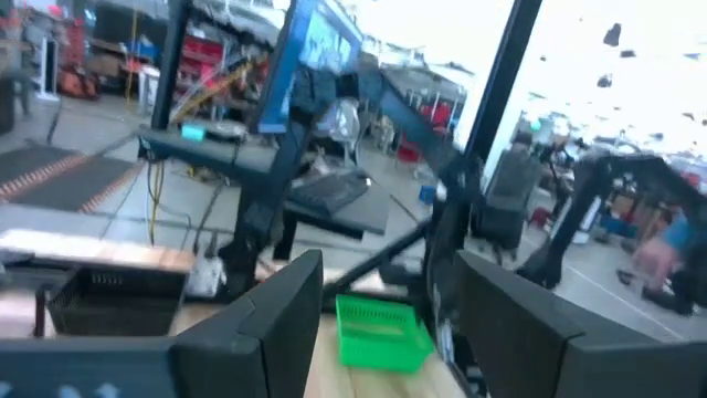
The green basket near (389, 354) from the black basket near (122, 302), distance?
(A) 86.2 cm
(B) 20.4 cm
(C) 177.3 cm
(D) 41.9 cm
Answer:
(D) 41.9 cm
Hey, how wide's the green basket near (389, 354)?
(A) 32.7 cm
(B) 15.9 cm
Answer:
(B) 15.9 cm
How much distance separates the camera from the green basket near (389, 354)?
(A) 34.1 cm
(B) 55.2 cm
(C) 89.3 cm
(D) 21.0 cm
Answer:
(B) 55.2 cm
